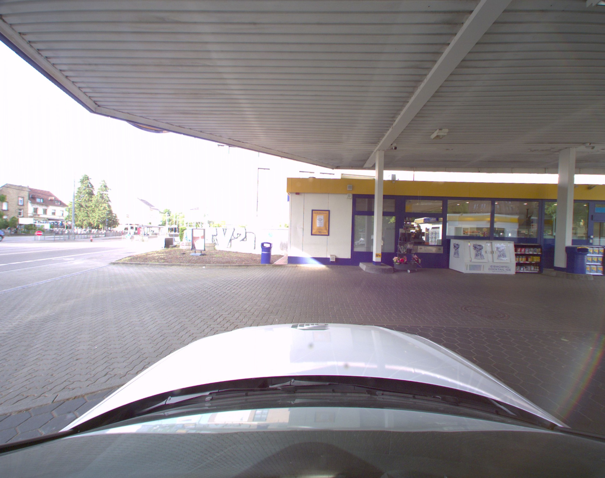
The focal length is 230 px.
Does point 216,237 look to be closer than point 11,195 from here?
Yes

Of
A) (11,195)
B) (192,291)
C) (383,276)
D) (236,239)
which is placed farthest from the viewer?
(11,195)

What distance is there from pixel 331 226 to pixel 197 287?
5.38 metres

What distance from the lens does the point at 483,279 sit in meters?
7.31

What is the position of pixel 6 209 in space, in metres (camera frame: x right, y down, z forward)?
(-76.12, -6.92, 57.44)

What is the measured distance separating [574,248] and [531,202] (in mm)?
2677

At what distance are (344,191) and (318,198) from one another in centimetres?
111

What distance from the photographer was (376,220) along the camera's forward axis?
27.5ft

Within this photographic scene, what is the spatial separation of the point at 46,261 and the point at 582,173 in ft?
89.9

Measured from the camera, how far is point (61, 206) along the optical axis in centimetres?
7000

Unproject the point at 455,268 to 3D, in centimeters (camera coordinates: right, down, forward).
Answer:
(575, 118, 875)

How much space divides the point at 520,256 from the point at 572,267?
1338mm

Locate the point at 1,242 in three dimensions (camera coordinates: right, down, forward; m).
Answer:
(-32.46, 0.52, 24.08)

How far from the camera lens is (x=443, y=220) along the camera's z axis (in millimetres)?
9208

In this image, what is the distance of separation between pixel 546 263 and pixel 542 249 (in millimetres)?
1042

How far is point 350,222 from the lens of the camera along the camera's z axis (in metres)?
9.32

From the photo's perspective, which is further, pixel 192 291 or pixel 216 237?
pixel 216 237

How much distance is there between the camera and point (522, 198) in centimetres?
909

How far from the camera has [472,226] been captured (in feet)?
45.5

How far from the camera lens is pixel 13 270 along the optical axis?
31.9ft

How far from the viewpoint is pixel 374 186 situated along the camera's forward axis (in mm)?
9120

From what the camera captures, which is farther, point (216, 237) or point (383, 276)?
point (216, 237)

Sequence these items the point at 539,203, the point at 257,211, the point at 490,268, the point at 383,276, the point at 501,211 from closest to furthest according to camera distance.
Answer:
the point at 383,276 → the point at 490,268 → the point at 539,203 → the point at 501,211 → the point at 257,211
